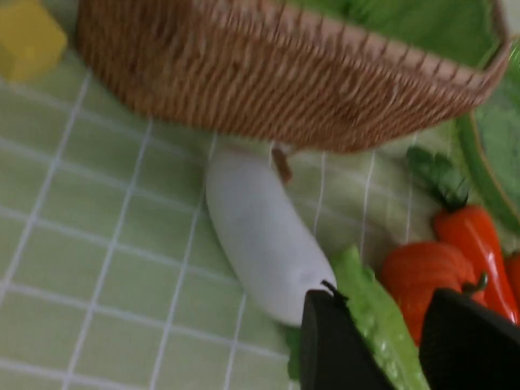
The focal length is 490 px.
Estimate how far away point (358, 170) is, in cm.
41.0
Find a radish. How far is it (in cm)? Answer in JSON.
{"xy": [259, 238], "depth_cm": 29.3}
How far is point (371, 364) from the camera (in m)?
0.09
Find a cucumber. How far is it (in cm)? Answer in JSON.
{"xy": [370, 309], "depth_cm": 31.3}
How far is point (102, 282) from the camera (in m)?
0.28
